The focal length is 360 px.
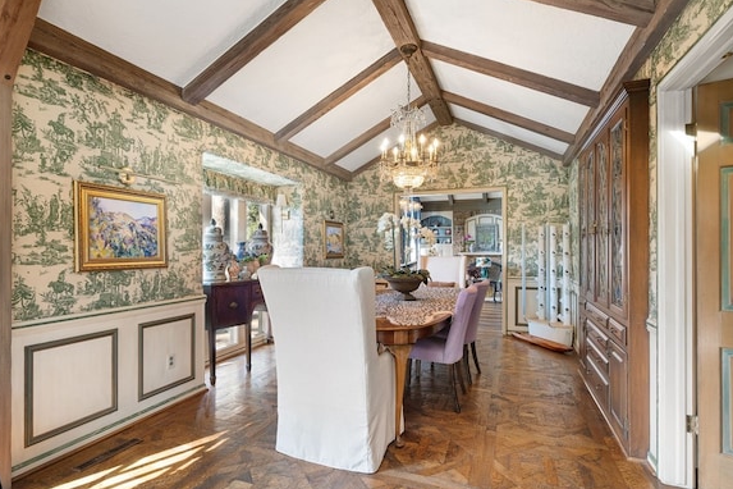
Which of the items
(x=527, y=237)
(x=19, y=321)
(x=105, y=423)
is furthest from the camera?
(x=527, y=237)

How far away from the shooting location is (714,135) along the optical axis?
1.75 m

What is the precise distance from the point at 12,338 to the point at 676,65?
3.62 meters

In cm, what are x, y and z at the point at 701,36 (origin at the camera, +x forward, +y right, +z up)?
(151, 140, 87)

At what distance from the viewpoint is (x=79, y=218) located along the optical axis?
228cm

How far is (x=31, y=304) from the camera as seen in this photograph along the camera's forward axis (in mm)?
2042

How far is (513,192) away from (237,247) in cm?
386

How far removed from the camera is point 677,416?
1829 millimetres

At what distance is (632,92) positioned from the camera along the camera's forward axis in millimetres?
2054

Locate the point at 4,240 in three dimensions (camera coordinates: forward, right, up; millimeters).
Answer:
(1850, -1830, 22)

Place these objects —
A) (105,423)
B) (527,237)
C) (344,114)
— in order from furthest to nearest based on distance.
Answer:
1. (527,237)
2. (344,114)
3. (105,423)

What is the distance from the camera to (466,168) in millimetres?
5454

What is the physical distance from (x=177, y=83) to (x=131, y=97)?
41cm

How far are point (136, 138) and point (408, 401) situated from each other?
113 inches

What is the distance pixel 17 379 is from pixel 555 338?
4.89m

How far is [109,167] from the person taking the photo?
2.47 metres

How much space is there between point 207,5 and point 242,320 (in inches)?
102

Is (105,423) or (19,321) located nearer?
(19,321)

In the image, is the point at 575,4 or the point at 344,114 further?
the point at 344,114

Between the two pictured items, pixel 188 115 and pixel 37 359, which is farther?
pixel 188 115

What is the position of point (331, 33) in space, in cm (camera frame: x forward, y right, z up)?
(300, -28, 173)

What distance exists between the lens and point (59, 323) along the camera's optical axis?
2.16 metres

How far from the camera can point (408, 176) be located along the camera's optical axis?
330 cm
